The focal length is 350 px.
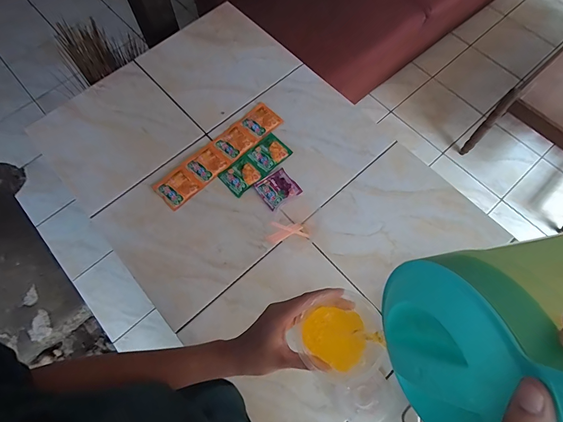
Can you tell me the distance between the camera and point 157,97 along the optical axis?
0.793 m

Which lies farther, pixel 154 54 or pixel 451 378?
pixel 154 54

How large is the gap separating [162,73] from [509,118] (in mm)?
1443

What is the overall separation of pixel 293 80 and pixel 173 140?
31.1 centimetres

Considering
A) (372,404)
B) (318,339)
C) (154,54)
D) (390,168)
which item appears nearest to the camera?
(318,339)

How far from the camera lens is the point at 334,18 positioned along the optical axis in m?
1.229

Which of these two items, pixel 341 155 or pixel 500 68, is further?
pixel 500 68

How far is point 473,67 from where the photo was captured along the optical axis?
164.0 centimetres

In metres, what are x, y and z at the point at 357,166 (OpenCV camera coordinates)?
(0.162, -0.094, 0.736)

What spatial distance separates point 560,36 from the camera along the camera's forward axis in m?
1.667

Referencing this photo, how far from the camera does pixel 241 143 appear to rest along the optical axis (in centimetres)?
75.3

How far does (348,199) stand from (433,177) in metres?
0.182

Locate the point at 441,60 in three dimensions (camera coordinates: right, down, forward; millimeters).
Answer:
(759, -715, 1650)

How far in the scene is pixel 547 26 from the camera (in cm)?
170.2

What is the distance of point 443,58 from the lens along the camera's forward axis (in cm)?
165.3

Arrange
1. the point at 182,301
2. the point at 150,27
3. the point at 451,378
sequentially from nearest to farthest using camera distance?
1. the point at 451,378
2. the point at 182,301
3. the point at 150,27

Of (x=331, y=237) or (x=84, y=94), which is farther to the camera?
(x=84, y=94)

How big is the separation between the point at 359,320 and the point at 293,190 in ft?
1.238

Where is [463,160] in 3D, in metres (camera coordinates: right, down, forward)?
(0.774, -0.213, 1.476)

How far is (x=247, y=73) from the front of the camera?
0.819 metres

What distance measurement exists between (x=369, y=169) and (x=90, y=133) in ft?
2.010

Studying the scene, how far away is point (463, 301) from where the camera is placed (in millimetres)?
177

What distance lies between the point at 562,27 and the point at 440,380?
2214mm
